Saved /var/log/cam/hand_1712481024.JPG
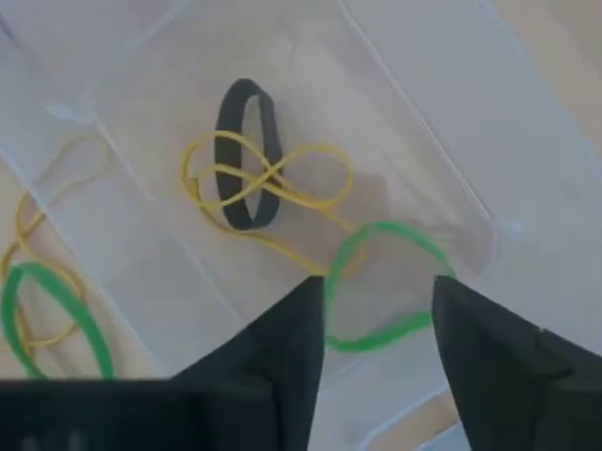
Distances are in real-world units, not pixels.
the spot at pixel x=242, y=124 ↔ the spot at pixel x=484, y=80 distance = 10.3 cm
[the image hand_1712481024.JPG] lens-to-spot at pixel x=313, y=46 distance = 17.4 cm
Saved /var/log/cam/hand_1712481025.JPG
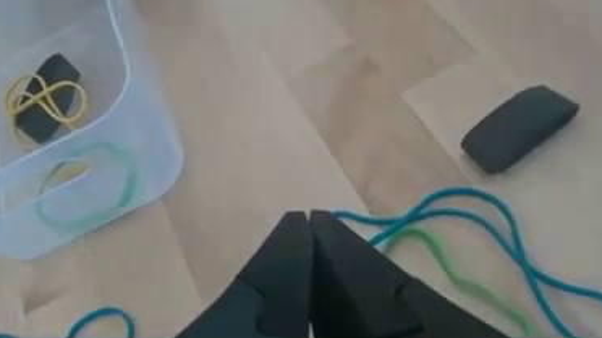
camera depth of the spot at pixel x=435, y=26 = 30.5 cm
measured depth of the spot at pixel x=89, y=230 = 28.8 cm
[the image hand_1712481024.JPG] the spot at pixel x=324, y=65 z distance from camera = 17.4 cm
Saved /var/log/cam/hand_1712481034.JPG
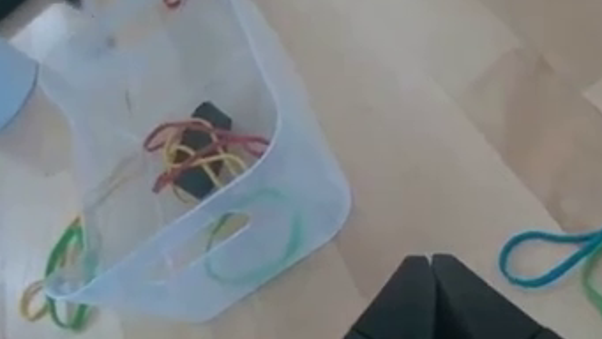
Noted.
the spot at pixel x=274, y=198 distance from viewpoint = 26.0 cm
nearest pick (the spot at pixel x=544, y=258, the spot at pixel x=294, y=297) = The spot at pixel x=544, y=258
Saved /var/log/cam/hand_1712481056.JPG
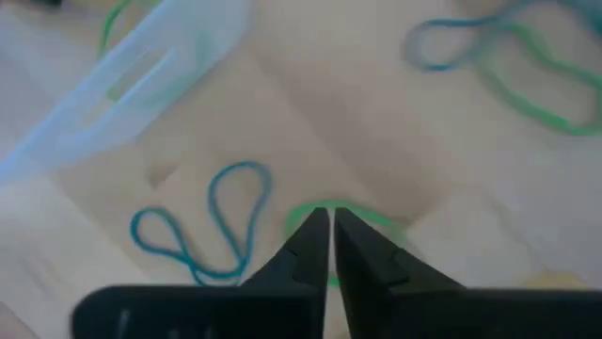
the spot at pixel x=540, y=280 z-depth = 17.1 cm
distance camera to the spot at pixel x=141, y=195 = 18.3 cm
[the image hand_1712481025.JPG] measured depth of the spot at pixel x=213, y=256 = 26.5 cm
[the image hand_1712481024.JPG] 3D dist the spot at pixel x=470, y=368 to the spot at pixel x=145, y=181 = 16.2 cm
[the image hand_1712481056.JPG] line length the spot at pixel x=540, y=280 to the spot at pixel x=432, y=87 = 12.6 cm
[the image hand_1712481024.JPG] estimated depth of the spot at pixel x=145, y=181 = 19.1 cm
